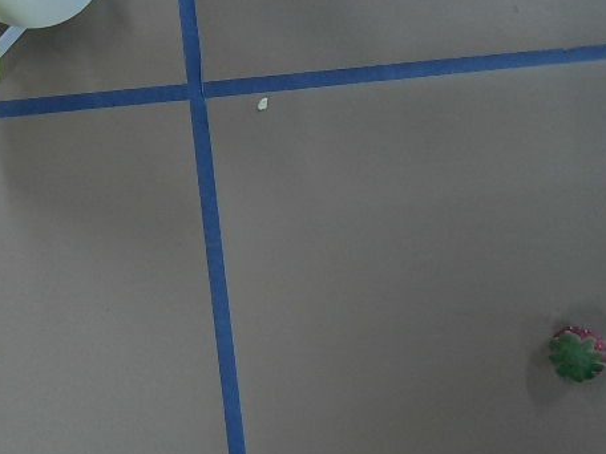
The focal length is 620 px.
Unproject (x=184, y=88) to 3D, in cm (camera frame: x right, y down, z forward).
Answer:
(-7.1, -8.3, 36.5)

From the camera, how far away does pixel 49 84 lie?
0.35 m

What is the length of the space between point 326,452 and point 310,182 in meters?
0.16

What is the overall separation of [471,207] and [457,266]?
3.7cm

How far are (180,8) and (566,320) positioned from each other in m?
0.30

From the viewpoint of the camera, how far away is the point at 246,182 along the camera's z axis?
1.214 ft

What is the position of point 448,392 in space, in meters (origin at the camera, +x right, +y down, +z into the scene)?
(0.088, 0.101, 0.386)

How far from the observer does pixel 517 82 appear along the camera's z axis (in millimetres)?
394

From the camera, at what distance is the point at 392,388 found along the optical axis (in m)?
0.38

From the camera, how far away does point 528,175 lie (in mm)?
395

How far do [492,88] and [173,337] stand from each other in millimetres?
249

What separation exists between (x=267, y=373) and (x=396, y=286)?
0.309 ft

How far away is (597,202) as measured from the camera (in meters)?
0.40

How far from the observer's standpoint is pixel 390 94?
38.3 centimetres

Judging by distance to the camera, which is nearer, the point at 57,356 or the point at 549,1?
the point at 57,356

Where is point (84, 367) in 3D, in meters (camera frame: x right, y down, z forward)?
(-0.127, 0.082, 0.355)

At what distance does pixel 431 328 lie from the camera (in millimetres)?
385

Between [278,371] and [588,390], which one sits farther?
[588,390]

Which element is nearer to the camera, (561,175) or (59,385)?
(59,385)

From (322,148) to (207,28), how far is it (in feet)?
0.33

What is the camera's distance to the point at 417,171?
0.39 metres
